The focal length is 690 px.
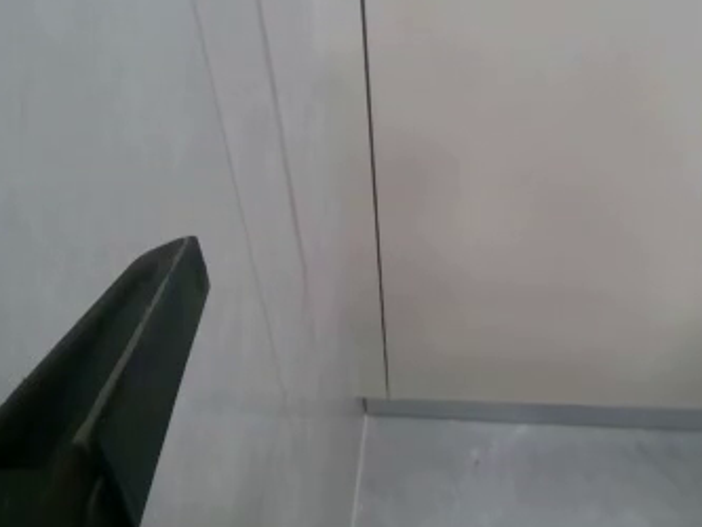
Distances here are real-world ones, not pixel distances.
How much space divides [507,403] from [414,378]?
0.451 ft

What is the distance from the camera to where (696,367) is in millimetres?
716

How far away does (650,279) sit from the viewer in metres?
0.636

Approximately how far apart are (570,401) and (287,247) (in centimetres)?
45.8

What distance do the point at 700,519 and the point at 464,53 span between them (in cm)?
58.3

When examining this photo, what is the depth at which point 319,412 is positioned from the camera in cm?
58.7

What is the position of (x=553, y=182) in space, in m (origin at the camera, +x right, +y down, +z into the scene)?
(0.172, -0.068, 0.573)

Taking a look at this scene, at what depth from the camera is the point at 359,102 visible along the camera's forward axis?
54.0 cm

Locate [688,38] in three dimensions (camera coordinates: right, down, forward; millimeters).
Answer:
(244, -163, 482)

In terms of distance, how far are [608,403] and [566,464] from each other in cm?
9.0

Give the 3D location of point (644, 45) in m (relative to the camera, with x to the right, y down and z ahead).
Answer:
(0.214, -0.159, 0.489)

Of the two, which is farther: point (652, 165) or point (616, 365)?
point (616, 365)

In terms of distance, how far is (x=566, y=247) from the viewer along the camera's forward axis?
61.9 centimetres

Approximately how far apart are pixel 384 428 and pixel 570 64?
498mm

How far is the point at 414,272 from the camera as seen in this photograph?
65.2cm

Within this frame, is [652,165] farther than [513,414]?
No

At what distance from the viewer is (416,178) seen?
582mm

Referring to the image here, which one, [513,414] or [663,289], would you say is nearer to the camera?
[663,289]

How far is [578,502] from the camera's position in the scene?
0.754 meters

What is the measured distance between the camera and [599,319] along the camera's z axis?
67.7 centimetres

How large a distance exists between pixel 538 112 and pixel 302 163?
19.1cm
